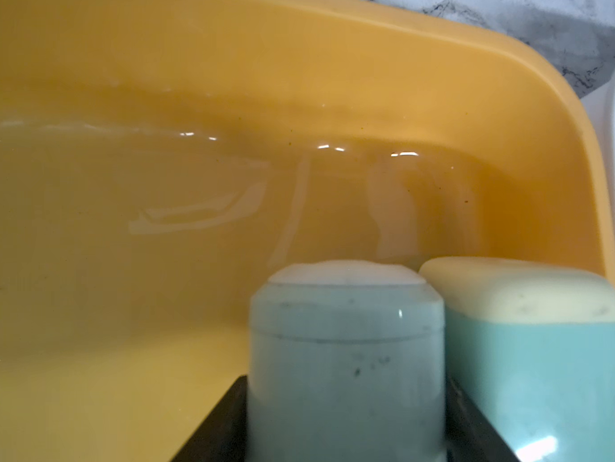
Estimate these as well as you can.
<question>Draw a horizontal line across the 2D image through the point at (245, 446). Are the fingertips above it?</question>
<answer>Yes.</answer>
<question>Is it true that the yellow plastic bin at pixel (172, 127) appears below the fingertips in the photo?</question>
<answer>No.</answer>
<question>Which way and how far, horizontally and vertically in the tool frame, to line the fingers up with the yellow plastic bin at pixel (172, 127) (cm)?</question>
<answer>7.7 cm to the left; 6.2 cm up.</answer>
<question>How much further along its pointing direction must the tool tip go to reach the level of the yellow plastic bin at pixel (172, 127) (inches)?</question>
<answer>3.0 in.</answer>
